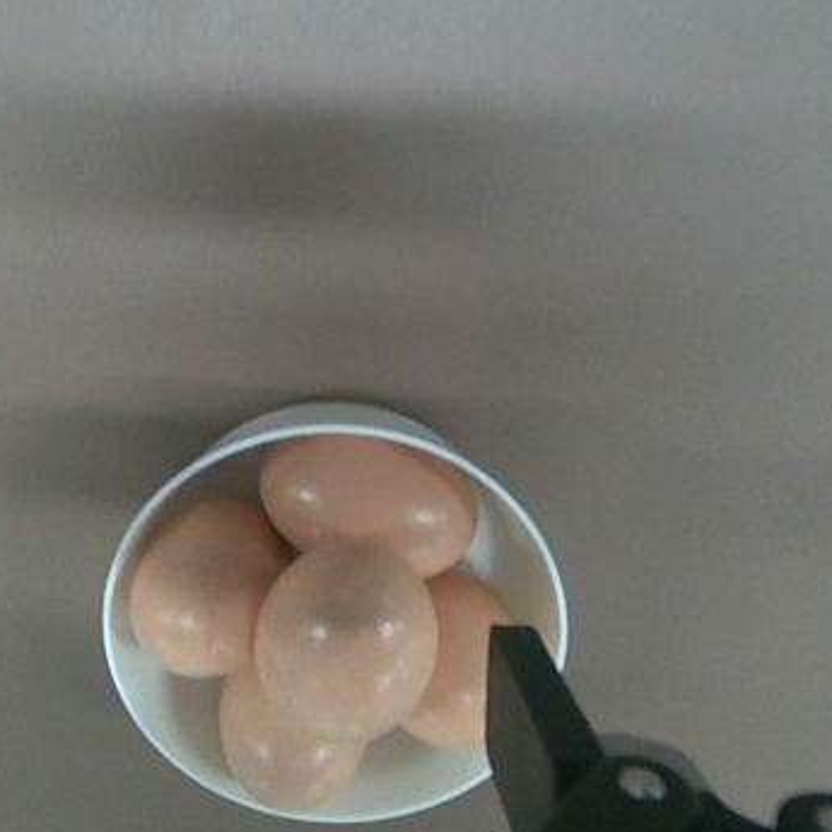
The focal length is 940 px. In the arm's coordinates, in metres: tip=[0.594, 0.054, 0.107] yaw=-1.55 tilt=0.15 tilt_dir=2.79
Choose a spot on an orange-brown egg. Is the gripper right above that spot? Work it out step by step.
Orange-brown egg: pixel (206, 572)
Where the gripper would land: (258, 440)
Gap right in the image ≈ -0.013 m
Gap up in the image ≈ -0.026 m
Image right, in the arm's axes = (cos(yaw), sin(yaw)) = (cos(-1.55), sin(-1.55)) = (0.021, -1.000)
Image up, in the arm's axes = (-sin(yaw), cos(yaw)) = (1.000, 0.021)
Move = gap right * image right + gap up * image up = -0.013 * (0.021, -1.000) + (-0.026) * (1.000, 0.021) = (-0.026, 0.012) m
Target = tip + move = (0.594, 0.054) + (-0.026, 0.012) = (0.568, 0.066) m
Distance to move = sqrt((-0.026)^2 + 0.012^2) = 0.029 m
Lined up (within 0.02 m)? 0.029 >= 0.02, so no
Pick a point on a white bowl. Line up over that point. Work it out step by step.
White bowl: pixel (408, 775)
Where the gripper would land: (258, 440)
Gap right in the image ≈ 0.042 m
Gap up in the image ≈ -0.094 m
Image right, in the arm's axes = (cos(yaw), sin(yaw)) = (cos(-1.55), sin(-1.55)) = (0.021, -1.000)
Image up, in the arm's axes = (-sin(yaw), cos(yaw)) = (1.000, 0.021)
Move = gap right * image right + gap up * image up = 0.042 * (0.021, -1.000) + (-0.094) * (1.000, 0.021) = (-0.093, -0.044) m
Target = tip + move = (0.594, 0.054) + (-0.093, -0.044) = (0.501, 0.010) m
Distance to move = sqrt((-0.093)^2 + (-0.044)^2) = 0.103 m
Lined up before moving (within 0.02 m)? 0.103 >= 0.02, so no
